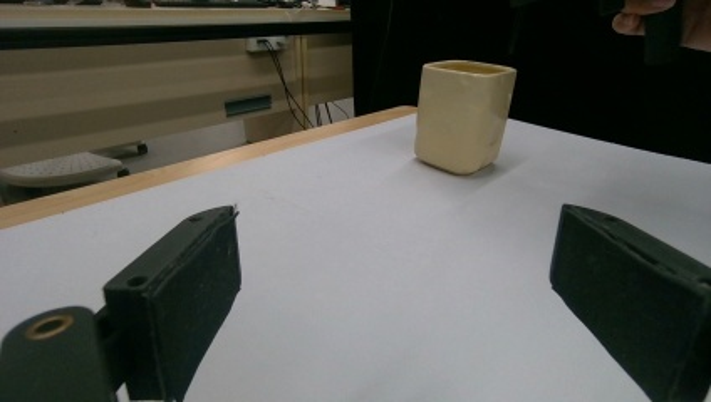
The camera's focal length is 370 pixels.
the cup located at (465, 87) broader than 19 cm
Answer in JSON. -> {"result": false}
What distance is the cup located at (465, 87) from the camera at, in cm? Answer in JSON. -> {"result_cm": 35.5}
